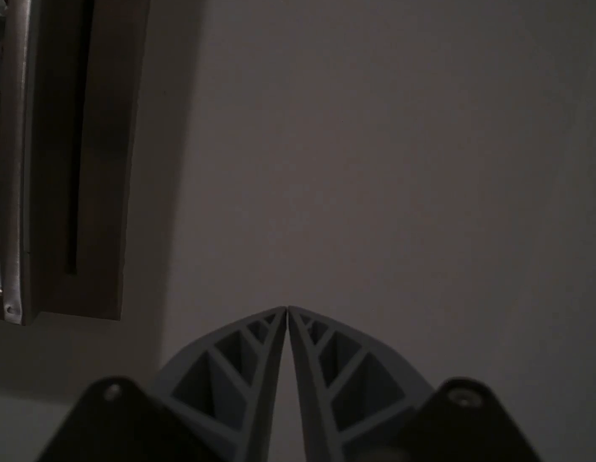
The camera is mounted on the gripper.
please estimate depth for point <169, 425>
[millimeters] 70 mm.
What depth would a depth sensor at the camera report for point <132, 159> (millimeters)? 204 mm.
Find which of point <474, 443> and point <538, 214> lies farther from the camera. Point <538, 214>.
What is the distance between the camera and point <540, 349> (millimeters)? 272 mm.
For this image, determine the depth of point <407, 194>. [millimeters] 229 mm.
